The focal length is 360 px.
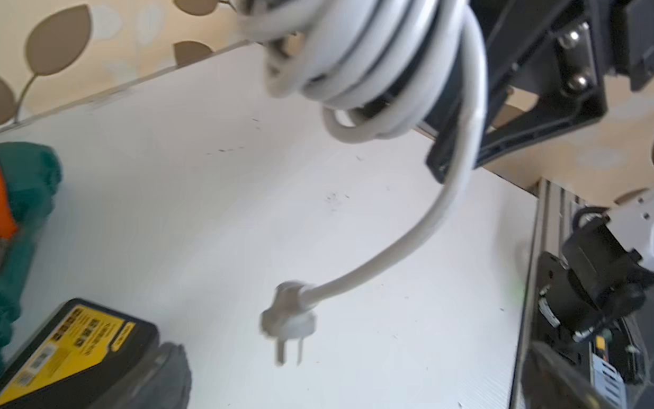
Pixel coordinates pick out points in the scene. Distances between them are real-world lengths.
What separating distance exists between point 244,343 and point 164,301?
0.309 feet

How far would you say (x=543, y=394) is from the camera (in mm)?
86

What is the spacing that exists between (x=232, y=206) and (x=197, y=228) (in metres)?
0.05

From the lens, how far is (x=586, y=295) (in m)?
0.42

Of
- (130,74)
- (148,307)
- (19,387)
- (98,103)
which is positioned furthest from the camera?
(130,74)

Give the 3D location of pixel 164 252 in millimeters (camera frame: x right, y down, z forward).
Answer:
(-185, 48, 435)

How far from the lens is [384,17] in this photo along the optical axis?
94mm

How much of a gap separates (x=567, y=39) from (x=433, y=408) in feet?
1.19

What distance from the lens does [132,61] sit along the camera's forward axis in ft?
2.08

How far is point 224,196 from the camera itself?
506 mm

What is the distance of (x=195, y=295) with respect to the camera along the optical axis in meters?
0.41

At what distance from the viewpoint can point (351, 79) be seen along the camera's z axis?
0.340 feet

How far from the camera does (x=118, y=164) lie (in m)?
0.51

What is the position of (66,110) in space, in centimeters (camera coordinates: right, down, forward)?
(-38.4, -13.3, 54.8)

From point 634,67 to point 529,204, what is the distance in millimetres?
566

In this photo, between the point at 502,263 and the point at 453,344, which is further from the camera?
the point at 502,263

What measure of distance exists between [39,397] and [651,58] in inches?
17.33

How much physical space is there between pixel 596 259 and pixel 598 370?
14.9 centimetres

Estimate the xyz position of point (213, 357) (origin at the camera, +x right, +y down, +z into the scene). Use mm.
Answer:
(-109, 136, 375)

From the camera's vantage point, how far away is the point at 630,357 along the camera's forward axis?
0.46 metres

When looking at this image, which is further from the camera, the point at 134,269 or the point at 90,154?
the point at 90,154

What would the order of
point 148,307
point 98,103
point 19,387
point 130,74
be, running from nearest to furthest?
point 19,387, point 148,307, point 98,103, point 130,74

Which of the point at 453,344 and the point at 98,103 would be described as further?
the point at 98,103
